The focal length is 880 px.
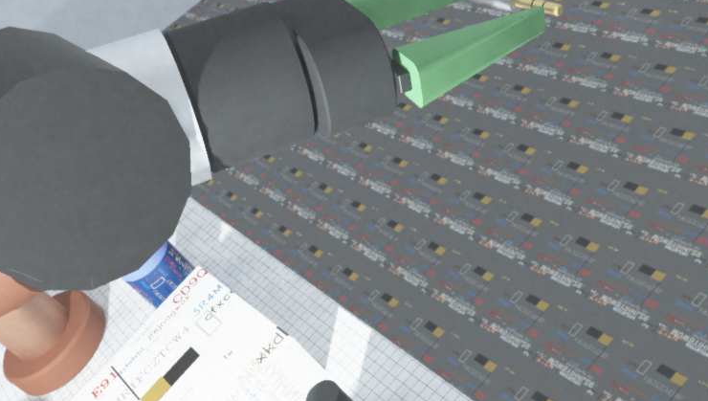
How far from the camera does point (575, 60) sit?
236.6 cm

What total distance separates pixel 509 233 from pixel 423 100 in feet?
5.537

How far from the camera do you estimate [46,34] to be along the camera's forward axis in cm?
45.7

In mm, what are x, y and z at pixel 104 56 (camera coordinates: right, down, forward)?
(-117, -67, 414)

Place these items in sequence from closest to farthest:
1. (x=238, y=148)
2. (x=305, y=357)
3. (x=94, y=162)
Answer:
(x=94, y=162) → (x=238, y=148) → (x=305, y=357)

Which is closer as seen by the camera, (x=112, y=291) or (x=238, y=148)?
(x=238, y=148)

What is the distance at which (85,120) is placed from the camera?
0.380 meters

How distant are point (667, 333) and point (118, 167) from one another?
1.490 m

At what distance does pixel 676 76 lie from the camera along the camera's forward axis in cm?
213.1

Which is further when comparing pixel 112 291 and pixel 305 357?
pixel 112 291

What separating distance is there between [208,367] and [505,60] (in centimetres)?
190.6

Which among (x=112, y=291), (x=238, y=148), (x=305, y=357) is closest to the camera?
(x=238, y=148)

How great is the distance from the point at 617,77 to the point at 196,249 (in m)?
1.521

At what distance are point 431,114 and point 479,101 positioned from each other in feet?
0.493

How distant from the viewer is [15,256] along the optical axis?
0.381m

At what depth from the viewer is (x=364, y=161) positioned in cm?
255.7

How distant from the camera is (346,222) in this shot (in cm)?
240.9

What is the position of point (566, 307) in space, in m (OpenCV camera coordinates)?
(0.443, 0.223, 1.843)

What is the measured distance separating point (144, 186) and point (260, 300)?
51.3 centimetres

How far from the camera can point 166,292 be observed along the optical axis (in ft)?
2.998

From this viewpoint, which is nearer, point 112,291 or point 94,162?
point 94,162

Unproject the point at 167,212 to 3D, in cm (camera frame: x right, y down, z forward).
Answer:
(-8.8, 0.6, 41.5)

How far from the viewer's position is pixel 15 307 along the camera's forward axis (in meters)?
0.943
